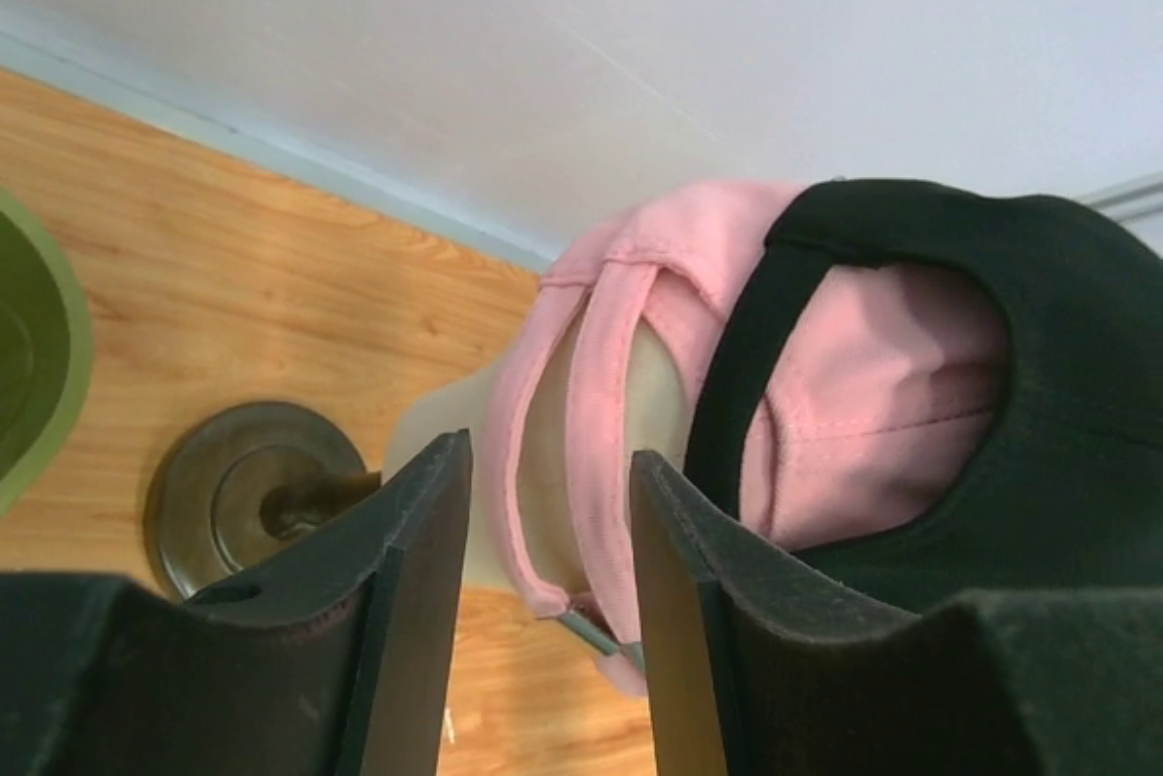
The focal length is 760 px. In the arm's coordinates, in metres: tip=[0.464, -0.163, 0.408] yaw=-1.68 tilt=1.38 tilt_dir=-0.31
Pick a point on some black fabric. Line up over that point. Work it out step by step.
Black fabric: pixel (1056, 502)
Going straight down, the gripper lands at: (6, 599)
Offset right in the picture ≈ 0.087 m
Offset up in the picture ≈ -0.002 m
Picture right, in the arm's axes = (cos(yaw), sin(yaw)) = (cos(-1.68), sin(-1.68)) = (-0.109, -0.994)
Picture up, in the arm's axes = (-sin(yaw), cos(yaw)) = (0.994, -0.109)
Move = offset right × picture right + offset up × picture up = 0.087 × (-0.109, -0.994) + (-0.002) × (0.994, -0.109) = (-0.011, -0.086) m
New position = tip + move = (0.464, -0.163) + (-0.011, -0.086) = (0.453, -0.249) m
Distance to move = √((-0.011)² + (-0.086)²) = 0.087 m
Lined up before moving (within 0.02 m)? 0.087 ≥ 0.02, so no
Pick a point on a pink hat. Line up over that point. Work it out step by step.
Pink hat: pixel (875, 410)
Going straight down, the gripper lands at: (6, 599)
Offset right in the picture ≈ 0.073 m
Offset up in the picture ≈ 0.023 m
Picture right, in the arm's axes = (cos(yaw), sin(yaw)) = (cos(-1.68), sin(-1.68)) = (-0.109, -0.994)
Picture up, in the arm's axes = (-sin(yaw), cos(yaw)) = (0.994, -0.109)
Move = offset right × picture right + offset up × picture up = 0.073 × (-0.109, -0.994) + 0.023 × (0.994, -0.109) = (0.015, -0.075) m
New position = tip + move = (0.464, -0.163) + (0.015, -0.075) = (0.479, -0.238) m
Distance to move = √(0.015² + (-0.075)²) = 0.076 m
Lined up before moving (within 0.02 m)? 0.076 ≥ 0.02, so no
